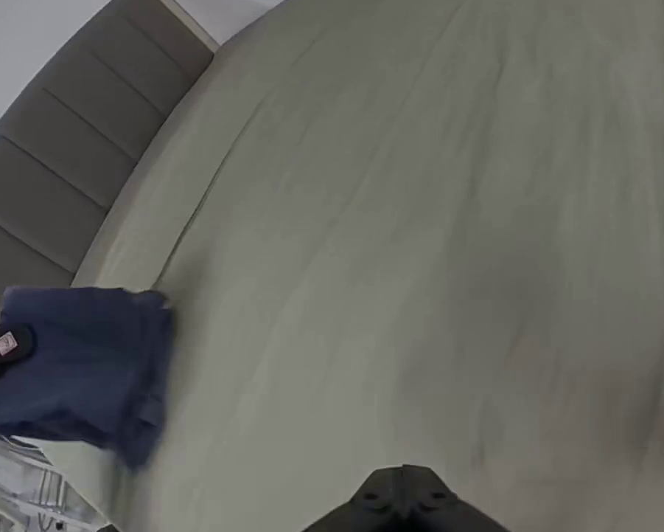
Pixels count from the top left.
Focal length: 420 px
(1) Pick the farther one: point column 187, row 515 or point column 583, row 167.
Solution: point column 187, row 515
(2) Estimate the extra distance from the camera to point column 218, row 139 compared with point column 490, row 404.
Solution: approximately 0.427m
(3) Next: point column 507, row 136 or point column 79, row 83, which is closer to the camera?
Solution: point column 507, row 136
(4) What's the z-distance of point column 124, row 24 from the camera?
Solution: approximately 0.963m
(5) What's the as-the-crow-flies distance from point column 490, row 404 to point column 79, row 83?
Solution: approximately 1.121m
